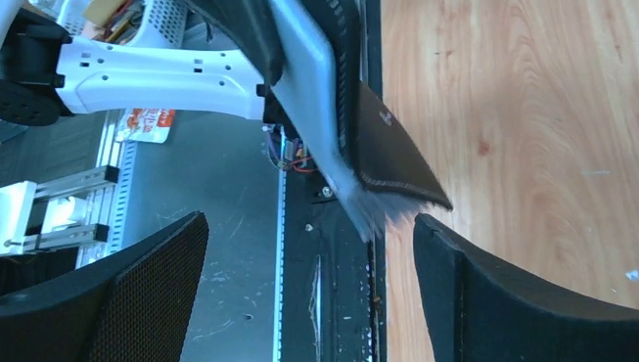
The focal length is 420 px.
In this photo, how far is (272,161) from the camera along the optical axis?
1.941 feet

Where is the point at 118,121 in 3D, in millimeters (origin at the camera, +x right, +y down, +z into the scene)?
(-392, -116, 824)

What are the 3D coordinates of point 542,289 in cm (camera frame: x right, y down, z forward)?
(4.3, 2.1, 8.1)

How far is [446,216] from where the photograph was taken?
0.445 metres

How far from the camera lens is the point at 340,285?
48.8 centimetres

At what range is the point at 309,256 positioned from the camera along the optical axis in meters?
0.518

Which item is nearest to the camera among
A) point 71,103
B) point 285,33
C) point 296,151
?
point 285,33

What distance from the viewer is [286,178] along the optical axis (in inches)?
22.46

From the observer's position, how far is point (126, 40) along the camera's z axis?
76.1cm

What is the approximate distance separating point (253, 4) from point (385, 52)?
0.446 metres

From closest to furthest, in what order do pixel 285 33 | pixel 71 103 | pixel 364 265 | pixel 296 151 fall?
pixel 285 33, pixel 71 103, pixel 364 265, pixel 296 151

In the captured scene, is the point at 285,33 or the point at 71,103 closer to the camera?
the point at 285,33

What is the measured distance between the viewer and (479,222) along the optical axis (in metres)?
0.425

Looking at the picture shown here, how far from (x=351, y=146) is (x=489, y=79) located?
38.6 centimetres

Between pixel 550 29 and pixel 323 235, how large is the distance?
342mm

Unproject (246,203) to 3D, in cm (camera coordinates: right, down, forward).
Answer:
(-10.3, 3.1, 59.9)

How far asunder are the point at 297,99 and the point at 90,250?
0.756 m

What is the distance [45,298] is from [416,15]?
0.545m

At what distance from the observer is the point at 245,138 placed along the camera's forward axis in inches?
25.06

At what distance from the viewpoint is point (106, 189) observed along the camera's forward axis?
79.0 centimetres

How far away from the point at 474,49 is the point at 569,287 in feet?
0.896

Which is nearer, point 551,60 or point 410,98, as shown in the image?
point 551,60

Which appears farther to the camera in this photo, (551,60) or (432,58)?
(432,58)
